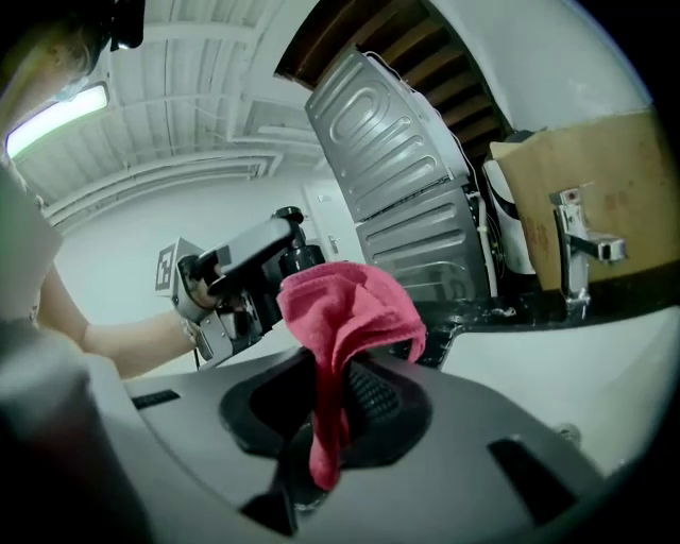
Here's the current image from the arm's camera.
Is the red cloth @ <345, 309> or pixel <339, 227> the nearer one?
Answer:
Between the red cloth @ <345, 309> and pixel <339, 227>, the lens is nearest to the red cloth @ <345, 309>.
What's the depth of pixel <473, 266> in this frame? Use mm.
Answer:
Pixel <473, 266> lies at roughly 446 millimeters from the camera.
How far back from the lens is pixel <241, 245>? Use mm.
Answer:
The estimated depth of pixel <241, 245> from the camera is 132 millimeters.
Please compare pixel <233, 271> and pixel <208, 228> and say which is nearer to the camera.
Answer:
For pixel <233, 271> versus pixel <208, 228>, closer to the camera is pixel <233, 271>.
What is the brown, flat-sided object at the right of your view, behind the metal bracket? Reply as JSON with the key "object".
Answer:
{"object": "cardboard box"}
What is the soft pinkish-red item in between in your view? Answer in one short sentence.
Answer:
The pinkish-red cloth is between the jaws of your gripper.
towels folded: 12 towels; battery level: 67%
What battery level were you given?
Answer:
67%
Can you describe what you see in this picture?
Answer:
A fisheye view shows a pinkish-red cloth at a grey and black gripper, with a person's arm and another device on the left, grey ribbed panels behind, and a cardboard box on the right.
